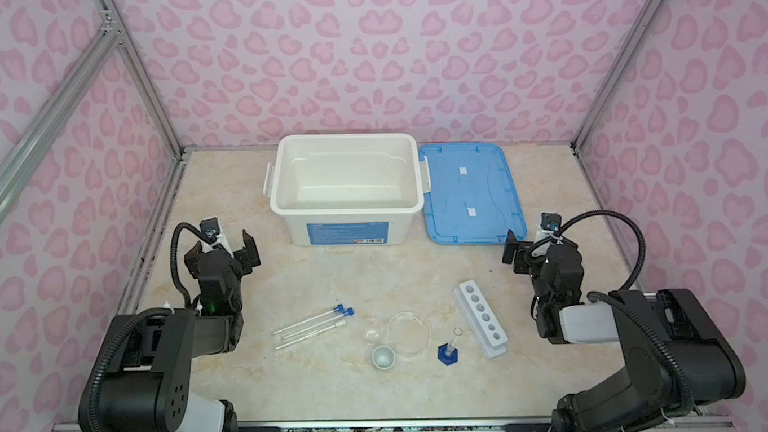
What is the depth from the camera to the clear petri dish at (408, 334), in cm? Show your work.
Edge pixels: (408, 310), (408, 357)
Physical size ≈ 9.3 cm
Size in pixels = 357 - 310 = 47 px
Focal length ≈ 420 px
Distance = focal length · physical size / size in pixels = 420 · 9.3 / 47 = 83.1 cm
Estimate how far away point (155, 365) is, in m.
0.459
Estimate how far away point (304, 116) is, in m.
1.193
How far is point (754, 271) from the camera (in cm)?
73.0
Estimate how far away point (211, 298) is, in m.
0.712
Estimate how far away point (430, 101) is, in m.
1.162
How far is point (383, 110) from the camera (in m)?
1.170
